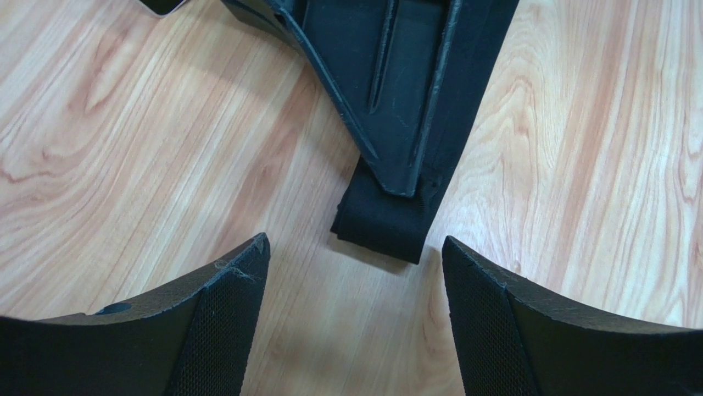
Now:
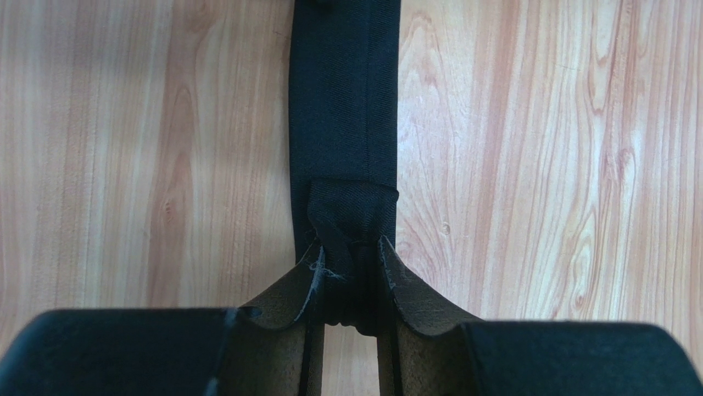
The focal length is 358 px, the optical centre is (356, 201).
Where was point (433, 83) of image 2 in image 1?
[525, 134]
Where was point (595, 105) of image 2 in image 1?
[686, 193]
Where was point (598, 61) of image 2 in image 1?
[690, 155]
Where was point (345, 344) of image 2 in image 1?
[388, 354]
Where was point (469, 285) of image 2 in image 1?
hidden
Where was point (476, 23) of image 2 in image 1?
[572, 96]
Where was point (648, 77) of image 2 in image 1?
out of view
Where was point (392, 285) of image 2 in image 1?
on the gripper
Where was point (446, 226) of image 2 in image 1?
[517, 264]
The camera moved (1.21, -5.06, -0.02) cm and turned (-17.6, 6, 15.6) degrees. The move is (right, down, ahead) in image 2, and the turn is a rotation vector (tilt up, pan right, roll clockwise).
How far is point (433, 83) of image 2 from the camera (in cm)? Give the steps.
In image 1: (525, 134)
Lens distortion: small
Without the rotation = (525, 134) rotated by (17.6, -6, -15.6) degrees = (459, -28)
Parallax in y = -28 - 83 = -111 px
Pixels from centre = -28 - 201 = -229 px
Depth = (focal length × move down - pixels from centre × move ahead) / parallax = (358 × (-5.06) - (-229) × (-0.02)) / (-111) = (-1811.48 - 4.58) / (-111) = -1816.06 / (-111) = 16.4 cm
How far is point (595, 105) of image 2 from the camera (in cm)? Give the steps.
In image 1: (686, 193)
Lens distortion: small
Without the rotation = (686, 193) rotated by (17.6, -6, -15.6) degrees = (620, -1)
Parallax in y = -1 - 105 = -106 px
Pixels from centre = -1 - 201 = -202 px
Depth = (focal length × move down - pixels from centre × move ahead) / parallax = (358 × (-5.06) - (-202) × (-0.02)) / (-106) = (-1811.48 - 4.04) / (-106) = -1815.52 / (-106) = 17.1 cm
